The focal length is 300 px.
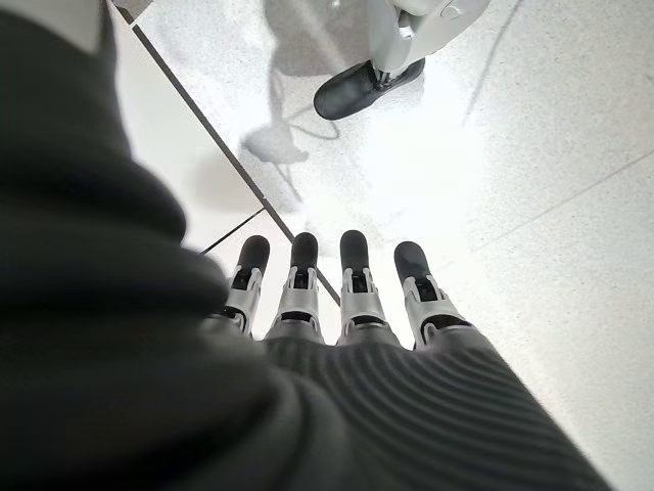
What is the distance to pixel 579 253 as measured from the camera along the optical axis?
0.505 m

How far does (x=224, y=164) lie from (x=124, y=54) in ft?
0.567

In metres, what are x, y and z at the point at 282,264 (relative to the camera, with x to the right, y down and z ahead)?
(-0.027, 0.023, 0.424)

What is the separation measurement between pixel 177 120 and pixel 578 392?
826 mm

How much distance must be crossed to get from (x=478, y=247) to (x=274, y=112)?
41.8cm

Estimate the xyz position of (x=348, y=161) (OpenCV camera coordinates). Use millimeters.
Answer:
(81, -147, 516)

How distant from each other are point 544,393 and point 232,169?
692 mm

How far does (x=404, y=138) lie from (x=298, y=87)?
0.627 feet

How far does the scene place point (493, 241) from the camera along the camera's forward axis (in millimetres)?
519

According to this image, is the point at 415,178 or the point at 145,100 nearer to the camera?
the point at 145,100

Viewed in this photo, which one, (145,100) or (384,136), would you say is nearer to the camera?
(145,100)

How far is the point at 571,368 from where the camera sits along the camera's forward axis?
551mm

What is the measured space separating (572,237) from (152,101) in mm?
663

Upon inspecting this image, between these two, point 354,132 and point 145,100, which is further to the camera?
point 354,132

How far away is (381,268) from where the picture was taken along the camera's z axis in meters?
0.555

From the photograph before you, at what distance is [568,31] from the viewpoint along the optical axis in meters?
0.420

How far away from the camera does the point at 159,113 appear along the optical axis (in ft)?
1.222

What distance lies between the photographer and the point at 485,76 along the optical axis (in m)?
0.454

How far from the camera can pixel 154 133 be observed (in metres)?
0.339

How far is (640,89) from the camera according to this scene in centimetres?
42.4

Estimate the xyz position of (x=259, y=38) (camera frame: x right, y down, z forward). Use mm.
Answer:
(-68, -335, 486)
